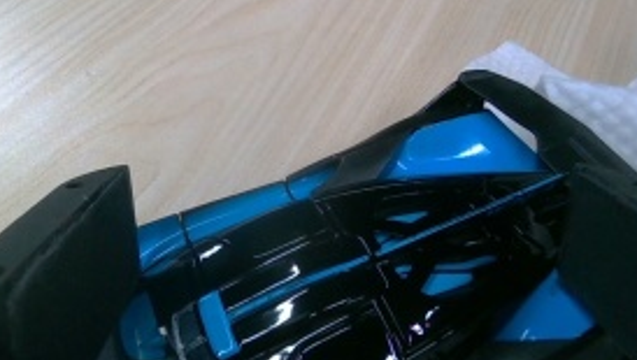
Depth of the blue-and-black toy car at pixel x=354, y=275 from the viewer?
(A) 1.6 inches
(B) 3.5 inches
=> (B)
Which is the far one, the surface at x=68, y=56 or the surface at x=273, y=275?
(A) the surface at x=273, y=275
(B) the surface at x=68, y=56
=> (B)
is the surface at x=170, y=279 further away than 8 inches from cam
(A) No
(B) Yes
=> (A)
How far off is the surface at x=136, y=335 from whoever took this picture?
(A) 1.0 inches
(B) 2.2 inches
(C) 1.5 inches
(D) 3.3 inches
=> (D)
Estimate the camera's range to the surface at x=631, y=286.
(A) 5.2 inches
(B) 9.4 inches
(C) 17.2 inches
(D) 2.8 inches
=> (D)
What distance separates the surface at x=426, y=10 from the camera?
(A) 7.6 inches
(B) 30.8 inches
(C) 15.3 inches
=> (A)
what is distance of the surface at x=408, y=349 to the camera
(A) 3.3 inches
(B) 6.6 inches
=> (A)
